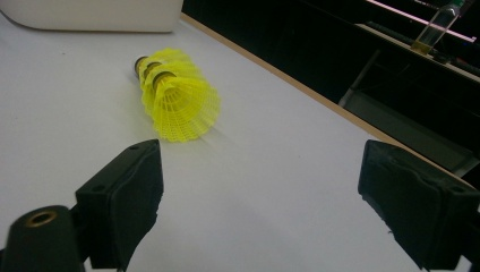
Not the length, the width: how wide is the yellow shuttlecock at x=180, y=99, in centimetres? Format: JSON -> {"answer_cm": 6.3}
